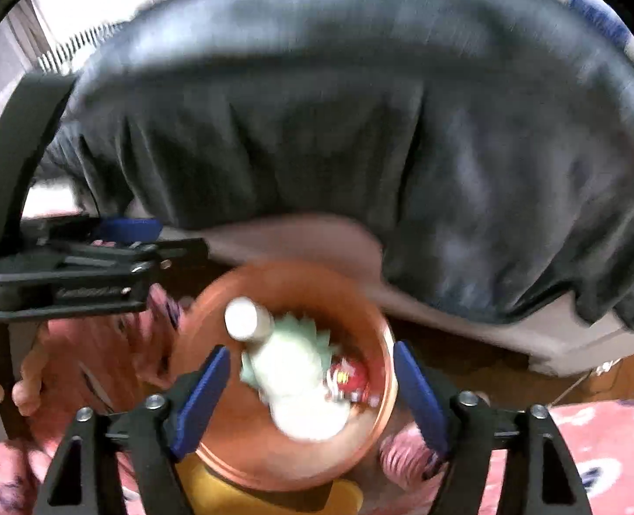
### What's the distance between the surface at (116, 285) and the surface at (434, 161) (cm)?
Estimated: 15.5 cm.

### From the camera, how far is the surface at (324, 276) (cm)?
It's about 28.2 cm away.

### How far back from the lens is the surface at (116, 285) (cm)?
8.5 cm.

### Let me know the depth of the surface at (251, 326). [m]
It's roughly 0.297 m from the lens.

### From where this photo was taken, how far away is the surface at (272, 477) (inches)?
Approximately 7.7 in.

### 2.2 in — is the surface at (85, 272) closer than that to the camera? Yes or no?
No.

